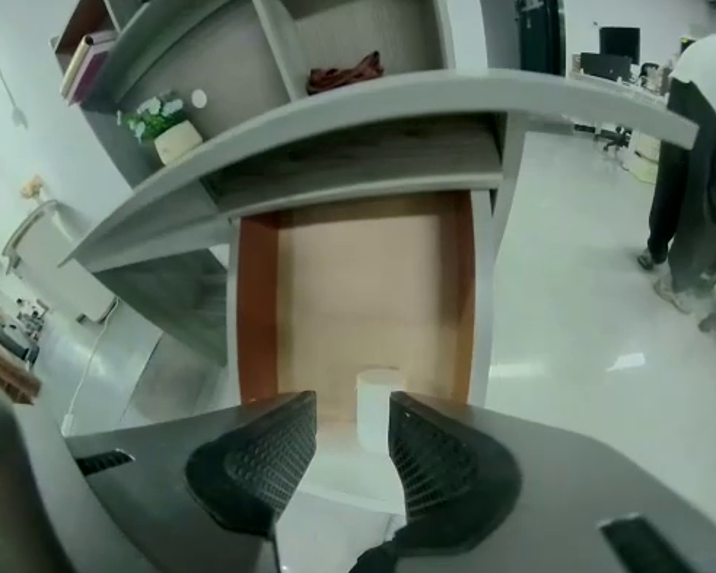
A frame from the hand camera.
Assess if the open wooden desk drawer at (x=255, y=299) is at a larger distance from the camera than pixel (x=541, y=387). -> No
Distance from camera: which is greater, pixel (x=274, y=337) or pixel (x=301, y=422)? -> It would be pixel (x=274, y=337).
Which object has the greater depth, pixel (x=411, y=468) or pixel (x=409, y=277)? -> Pixel (x=409, y=277) is farther.
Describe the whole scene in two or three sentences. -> A gripper with two black, textured fingers points down at a piece of grey furniture with shelves and a wood-toned compartment holding a white cylindrical object. Above it are shelves with a small potted plant and a reddish-brown item. The room has a pale, shiny floor, and a person in dark trousers stands at the right near some desks with monitors.
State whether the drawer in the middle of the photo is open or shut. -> The drawer is open.
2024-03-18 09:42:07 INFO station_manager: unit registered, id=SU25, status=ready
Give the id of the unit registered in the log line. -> SU25
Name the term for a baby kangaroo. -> A joey
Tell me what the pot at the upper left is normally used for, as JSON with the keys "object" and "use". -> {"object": "pot", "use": "holding a plant or flowers"}
